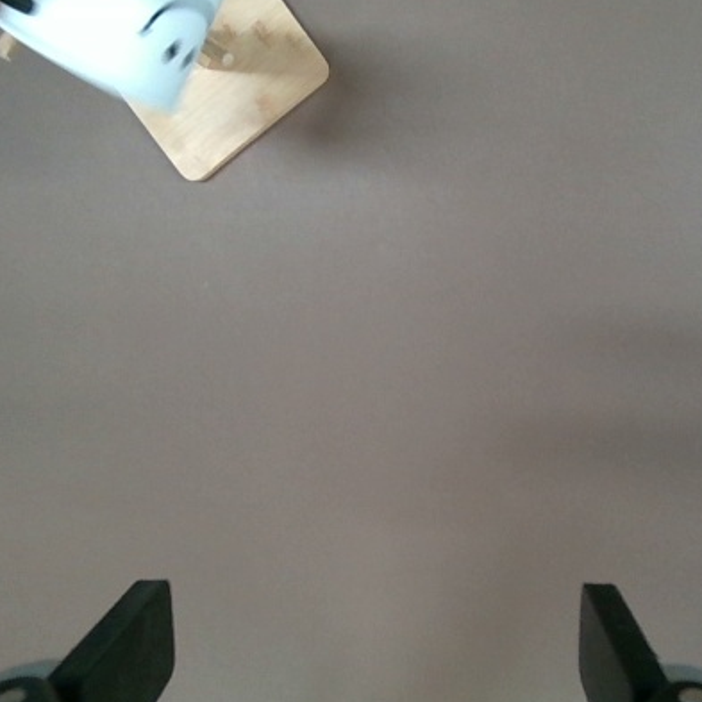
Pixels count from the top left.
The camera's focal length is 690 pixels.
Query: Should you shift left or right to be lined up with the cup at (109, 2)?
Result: left
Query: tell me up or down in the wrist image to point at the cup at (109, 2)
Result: up
